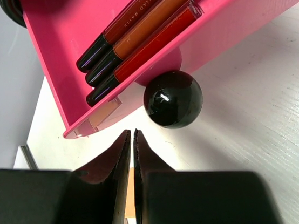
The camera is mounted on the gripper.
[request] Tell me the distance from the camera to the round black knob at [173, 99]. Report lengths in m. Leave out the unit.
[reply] 0.111
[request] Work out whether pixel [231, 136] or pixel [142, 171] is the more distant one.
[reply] pixel [231, 136]
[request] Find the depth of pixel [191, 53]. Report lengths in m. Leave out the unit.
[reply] 0.115
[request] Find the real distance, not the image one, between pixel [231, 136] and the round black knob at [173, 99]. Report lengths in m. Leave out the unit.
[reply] 0.131
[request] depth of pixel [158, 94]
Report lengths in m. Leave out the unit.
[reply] 0.114
